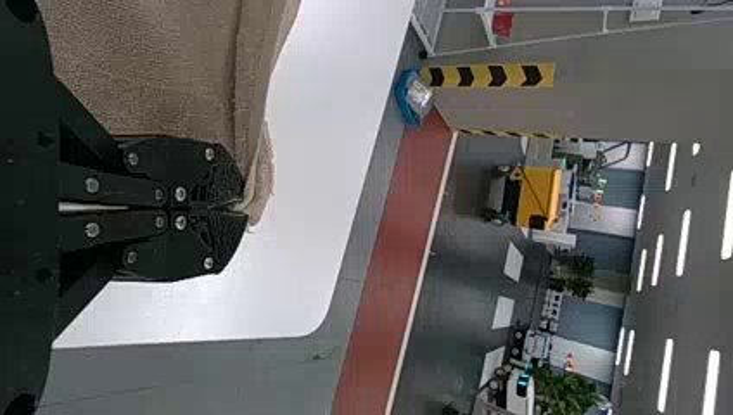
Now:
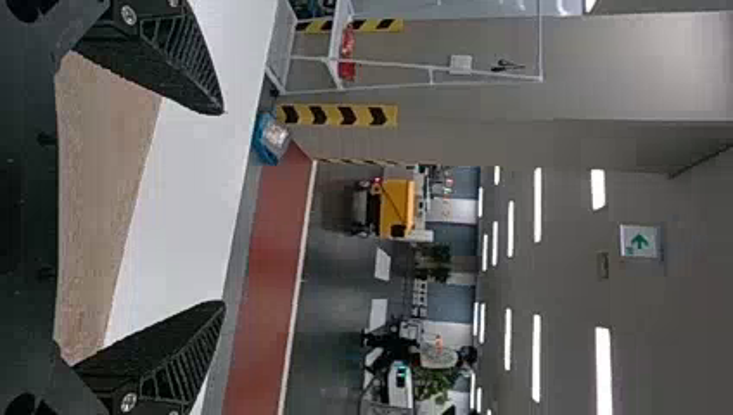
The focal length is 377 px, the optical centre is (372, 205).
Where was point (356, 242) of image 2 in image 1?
[489, 233]
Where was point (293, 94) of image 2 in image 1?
[441, 55]
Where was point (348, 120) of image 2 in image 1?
[497, 80]
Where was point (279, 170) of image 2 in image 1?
[419, 137]
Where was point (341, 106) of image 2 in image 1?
[491, 65]
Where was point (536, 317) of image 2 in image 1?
[714, 353]
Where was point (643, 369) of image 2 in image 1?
out of view
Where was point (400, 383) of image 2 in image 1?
[520, 391]
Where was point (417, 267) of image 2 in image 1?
[552, 276]
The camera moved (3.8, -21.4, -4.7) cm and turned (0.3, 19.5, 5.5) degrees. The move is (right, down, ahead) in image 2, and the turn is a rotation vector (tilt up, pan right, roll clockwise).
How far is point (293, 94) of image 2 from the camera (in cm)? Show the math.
Same point in image 1: (441, 55)
Lens distortion: small
Without the rotation = (441, 55) rotated by (-0.3, -19.5, -5.5) degrees = (297, 57)
Parallax in y = 57 - 94 = -37 px
Pixels from centre = 57 - 205 = -148 px
Depth = (focal length * move down - pixels from centre * move ahead) / parallax = (377 * (-21.4) - (-148) * (-4.7)) / (-37) = (-8067.8 - 695.6) / (-37) = -8763.4 / (-37) = 236.8 cm
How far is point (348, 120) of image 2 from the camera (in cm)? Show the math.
Same point in image 1: (497, 80)
Lens distortion: small
Without the rotation = (497, 80) rotated by (-0.3, -19.5, -5.5) degrees = (353, 83)
Parallax in y = 83 - 120 = -37 px
Pixels from centre = 83 - 205 = -122 px
Depth = (focal length * move down - pixels from centre * move ahead) / parallax = (377 * (-21.4) - (-122) * (-4.7)) / (-37) = (-8067.8 - 573.4) / (-37) = -8641.2 / (-37) = 233.5 cm
